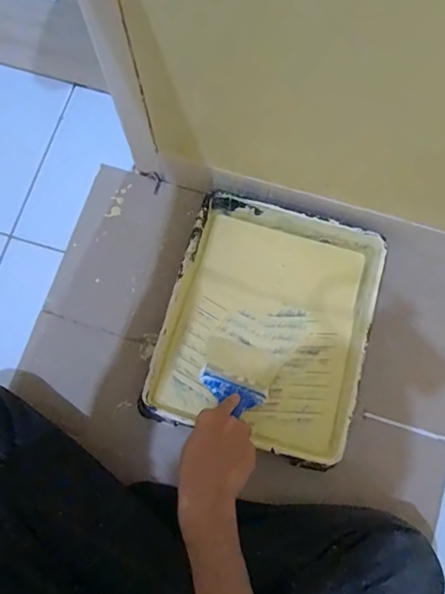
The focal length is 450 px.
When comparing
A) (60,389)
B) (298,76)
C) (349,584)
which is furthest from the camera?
(60,389)

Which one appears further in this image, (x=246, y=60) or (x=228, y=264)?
(x=228, y=264)

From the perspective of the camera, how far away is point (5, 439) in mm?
536

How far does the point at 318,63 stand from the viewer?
1.827ft

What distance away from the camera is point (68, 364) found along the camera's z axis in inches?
27.61

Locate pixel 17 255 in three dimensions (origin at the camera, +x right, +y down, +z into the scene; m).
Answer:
(-0.345, -0.070, 0.761)

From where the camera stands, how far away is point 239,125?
0.61 metres

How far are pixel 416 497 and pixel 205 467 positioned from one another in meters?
0.37

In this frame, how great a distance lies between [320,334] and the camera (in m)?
0.68

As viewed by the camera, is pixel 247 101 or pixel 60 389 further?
pixel 60 389

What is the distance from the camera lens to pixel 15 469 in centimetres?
53.5

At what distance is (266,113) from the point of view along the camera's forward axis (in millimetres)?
598

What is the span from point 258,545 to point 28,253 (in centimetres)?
57.7

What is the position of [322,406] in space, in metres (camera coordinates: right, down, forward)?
(0.141, 0.155, 0.640)

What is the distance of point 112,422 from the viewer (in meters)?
0.68

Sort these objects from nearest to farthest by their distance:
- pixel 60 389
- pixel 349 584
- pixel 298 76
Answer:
pixel 349 584 < pixel 298 76 < pixel 60 389

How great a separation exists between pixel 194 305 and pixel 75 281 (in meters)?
0.20

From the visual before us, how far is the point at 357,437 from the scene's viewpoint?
67.9 cm

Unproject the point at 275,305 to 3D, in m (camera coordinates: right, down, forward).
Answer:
(0.081, 0.013, 0.687)

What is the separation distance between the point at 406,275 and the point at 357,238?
9.9 centimetres

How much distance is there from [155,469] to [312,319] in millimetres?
321

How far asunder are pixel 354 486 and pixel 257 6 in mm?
631

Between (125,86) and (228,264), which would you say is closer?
(125,86)
